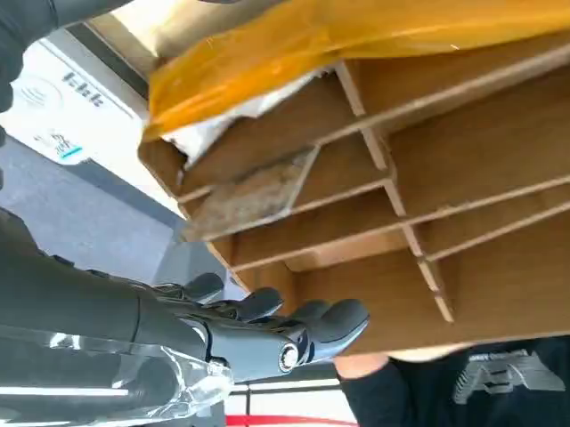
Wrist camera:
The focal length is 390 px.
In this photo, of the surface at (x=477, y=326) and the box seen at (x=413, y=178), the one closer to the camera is the box seen at (x=413, y=178).
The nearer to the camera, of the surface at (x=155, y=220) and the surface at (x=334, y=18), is the surface at (x=334, y=18).
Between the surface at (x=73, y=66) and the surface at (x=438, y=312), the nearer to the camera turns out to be the surface at (x=73, y=66).
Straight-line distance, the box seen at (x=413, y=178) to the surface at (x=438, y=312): 86 millimeters.
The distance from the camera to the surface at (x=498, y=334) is 201 millimeters.
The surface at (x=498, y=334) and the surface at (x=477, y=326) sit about 10 millimeters from each other.
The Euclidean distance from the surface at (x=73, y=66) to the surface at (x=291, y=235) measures 136 millimeters.
